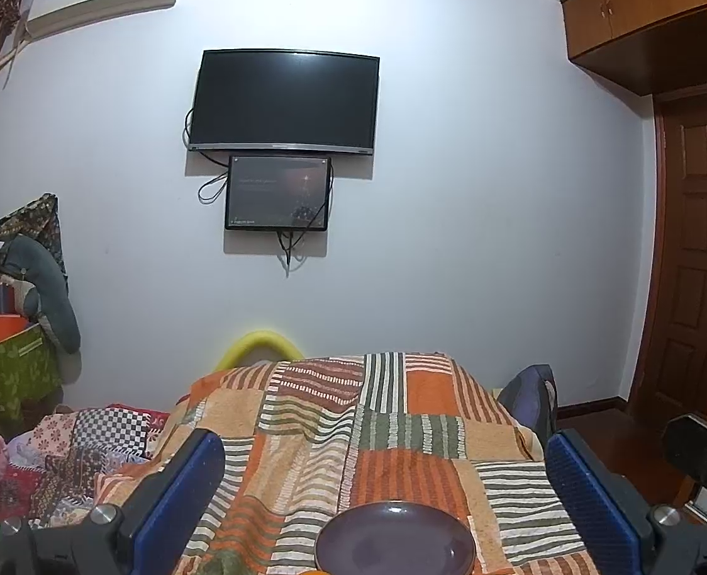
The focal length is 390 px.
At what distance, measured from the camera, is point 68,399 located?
1.41m

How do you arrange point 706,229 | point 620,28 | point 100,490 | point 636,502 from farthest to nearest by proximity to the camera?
point 706,229 → point 620,28 → point 100,490 → point 636,502

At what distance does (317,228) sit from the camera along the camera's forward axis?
1.46 meters

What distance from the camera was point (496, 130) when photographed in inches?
63.01

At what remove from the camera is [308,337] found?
1.58 m

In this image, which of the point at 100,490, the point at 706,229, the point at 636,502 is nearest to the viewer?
the point at 636,502

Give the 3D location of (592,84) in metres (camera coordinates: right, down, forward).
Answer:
(1.296, -1.184, 1.654)

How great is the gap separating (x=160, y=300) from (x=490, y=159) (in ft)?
5.06

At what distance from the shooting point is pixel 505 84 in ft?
5.16

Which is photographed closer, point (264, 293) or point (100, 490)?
point (100, 490)

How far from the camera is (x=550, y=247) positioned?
173.1 centimetres

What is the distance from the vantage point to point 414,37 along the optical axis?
4.838ft

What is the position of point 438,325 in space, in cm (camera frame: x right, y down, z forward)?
(37.7, 16.8, 167.9)

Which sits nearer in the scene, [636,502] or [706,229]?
[636,502]

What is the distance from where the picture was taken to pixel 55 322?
124.3cm

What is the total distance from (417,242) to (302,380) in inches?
38.32

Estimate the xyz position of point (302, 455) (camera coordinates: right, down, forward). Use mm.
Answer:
(-91, 282, 611)

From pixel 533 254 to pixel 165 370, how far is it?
1.76m

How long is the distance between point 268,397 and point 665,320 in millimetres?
2136

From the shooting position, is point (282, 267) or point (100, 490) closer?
point (100, 490)

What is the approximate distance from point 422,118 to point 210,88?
0.89 m

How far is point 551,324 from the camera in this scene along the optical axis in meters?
1.79

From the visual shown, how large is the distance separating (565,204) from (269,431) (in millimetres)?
1754
